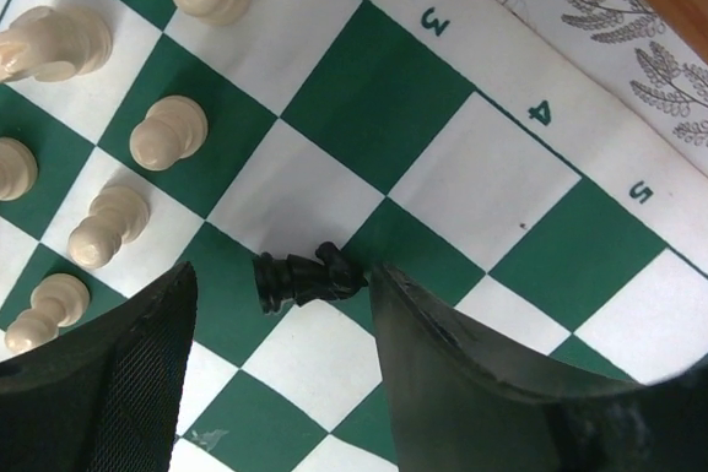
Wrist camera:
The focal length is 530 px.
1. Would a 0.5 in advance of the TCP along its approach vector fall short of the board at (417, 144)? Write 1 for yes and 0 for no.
1
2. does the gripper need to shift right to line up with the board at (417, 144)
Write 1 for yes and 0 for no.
1
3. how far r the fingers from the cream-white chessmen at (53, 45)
3.2 in.
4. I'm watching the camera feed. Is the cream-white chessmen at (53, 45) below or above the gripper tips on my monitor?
Above.
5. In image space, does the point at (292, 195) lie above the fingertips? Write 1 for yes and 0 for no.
1.
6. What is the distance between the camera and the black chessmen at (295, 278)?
6.0 in.
